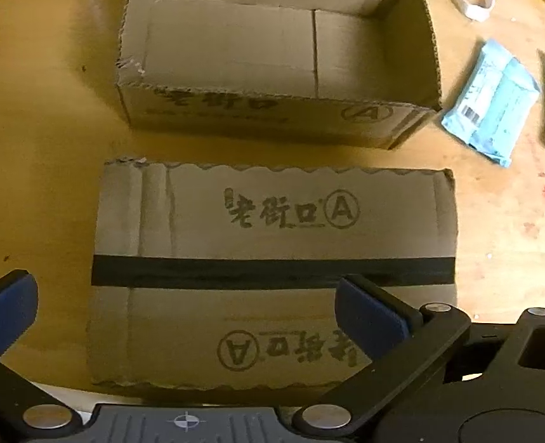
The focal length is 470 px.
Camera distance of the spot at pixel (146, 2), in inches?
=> The camera is 13.7 inches from the spot at pixel (146, 2).
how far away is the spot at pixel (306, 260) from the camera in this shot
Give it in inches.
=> Around 10.7 inches.
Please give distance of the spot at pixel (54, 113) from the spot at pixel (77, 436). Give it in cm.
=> roughly 34.2 centimeters
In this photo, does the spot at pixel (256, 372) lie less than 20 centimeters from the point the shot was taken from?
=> No.
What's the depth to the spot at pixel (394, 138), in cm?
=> Close to 36.4 centimeters.
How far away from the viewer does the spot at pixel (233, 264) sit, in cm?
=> That's 26.3 centimeters.
